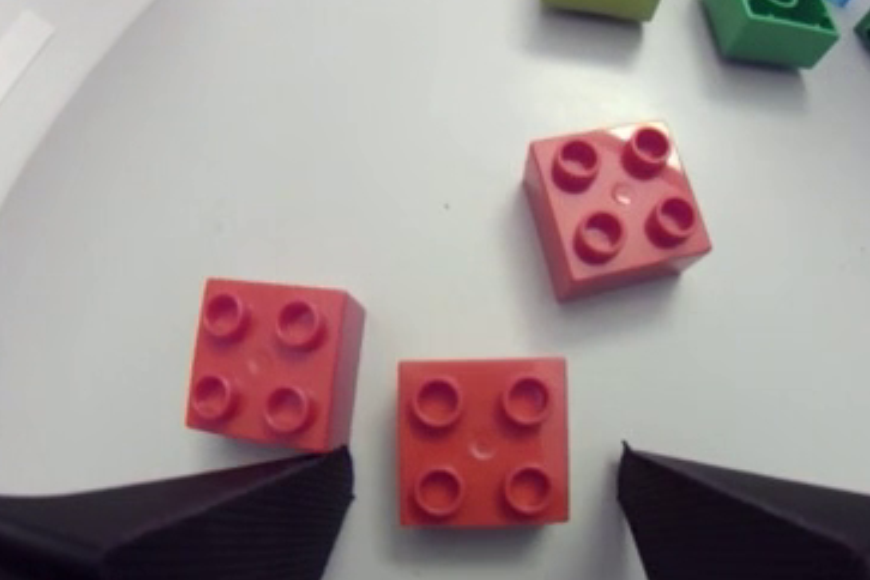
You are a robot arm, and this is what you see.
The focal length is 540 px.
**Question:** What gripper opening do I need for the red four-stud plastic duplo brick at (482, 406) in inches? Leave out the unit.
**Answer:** 1.2

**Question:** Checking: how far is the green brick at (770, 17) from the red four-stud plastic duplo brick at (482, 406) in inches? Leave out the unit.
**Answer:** 4.7

